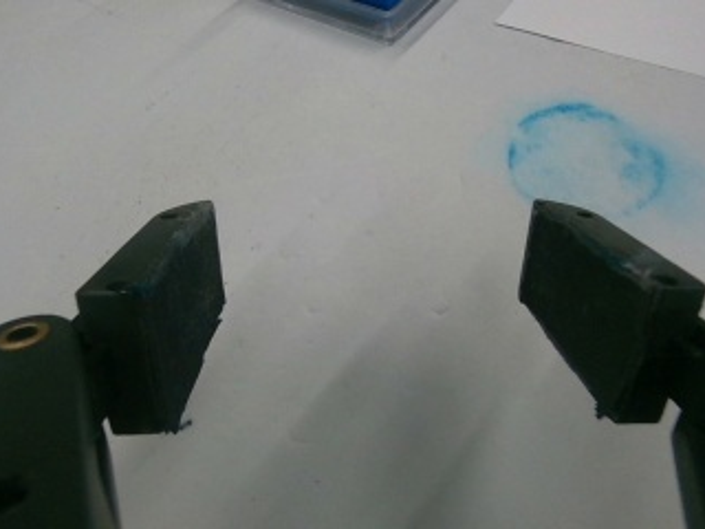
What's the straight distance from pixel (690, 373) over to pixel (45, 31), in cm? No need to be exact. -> Just about 31 centimeters.
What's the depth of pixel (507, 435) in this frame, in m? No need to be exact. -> Maybe 0.11 meters.
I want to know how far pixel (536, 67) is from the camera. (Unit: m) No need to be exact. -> 0.17 meters.
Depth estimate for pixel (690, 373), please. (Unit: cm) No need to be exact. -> About 7 centimeters from the camera.
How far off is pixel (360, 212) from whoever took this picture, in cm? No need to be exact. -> 15 centimeters from the camera.
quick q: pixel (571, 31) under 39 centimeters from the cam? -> Yes.
